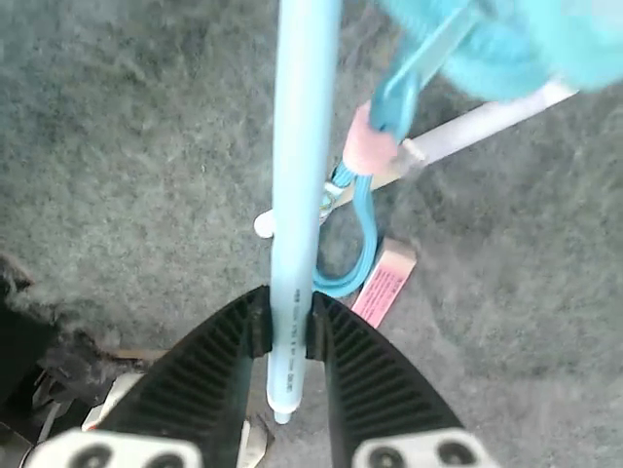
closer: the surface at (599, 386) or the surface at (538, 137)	surface at (538, 137)
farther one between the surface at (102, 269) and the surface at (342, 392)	surface at (102, 269)
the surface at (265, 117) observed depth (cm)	18
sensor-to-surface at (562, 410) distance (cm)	26
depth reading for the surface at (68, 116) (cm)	19
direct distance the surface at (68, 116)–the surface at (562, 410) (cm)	30
